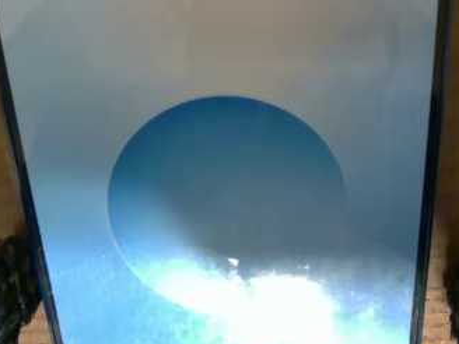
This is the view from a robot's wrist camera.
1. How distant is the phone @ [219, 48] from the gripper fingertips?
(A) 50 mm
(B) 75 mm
A
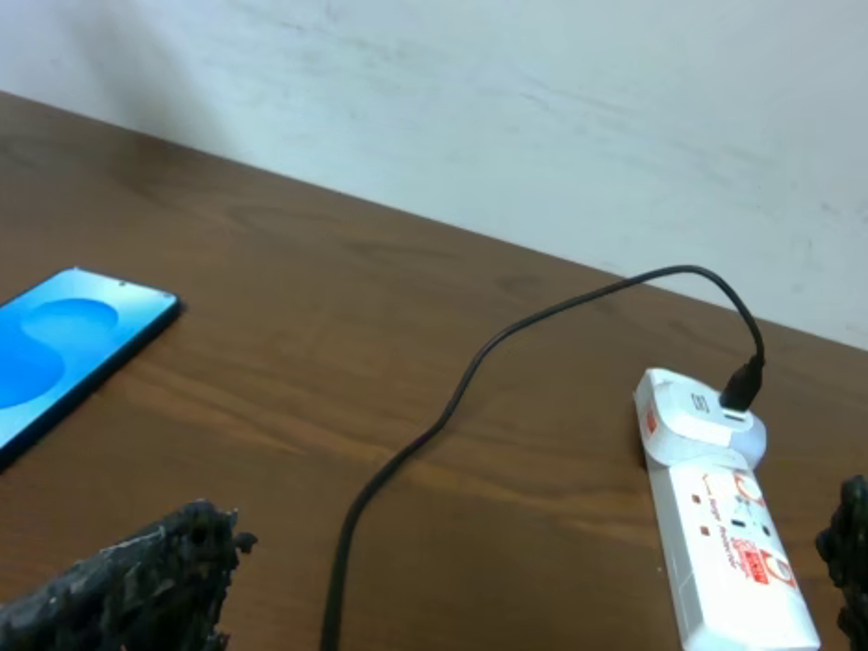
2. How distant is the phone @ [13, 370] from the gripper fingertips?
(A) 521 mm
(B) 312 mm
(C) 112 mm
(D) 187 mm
B
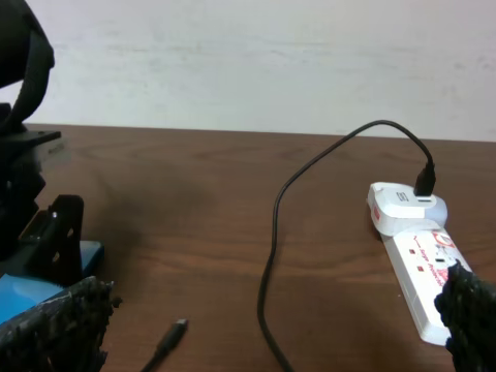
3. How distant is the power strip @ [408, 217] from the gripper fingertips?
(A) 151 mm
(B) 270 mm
B
